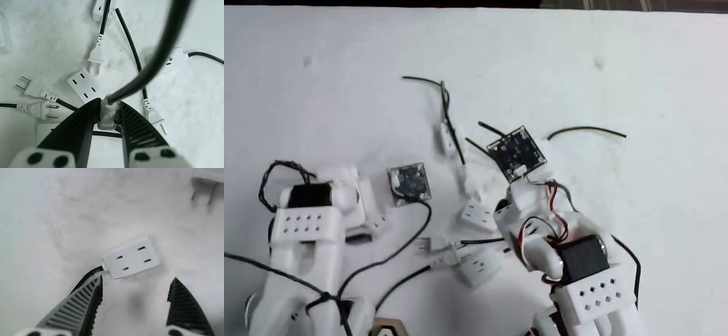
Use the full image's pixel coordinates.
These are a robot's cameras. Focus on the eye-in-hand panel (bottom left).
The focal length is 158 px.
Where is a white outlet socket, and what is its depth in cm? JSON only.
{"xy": [131, 258], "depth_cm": 13.9}
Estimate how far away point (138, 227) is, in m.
0.148
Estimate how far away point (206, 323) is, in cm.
7.9
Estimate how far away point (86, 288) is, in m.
0.108
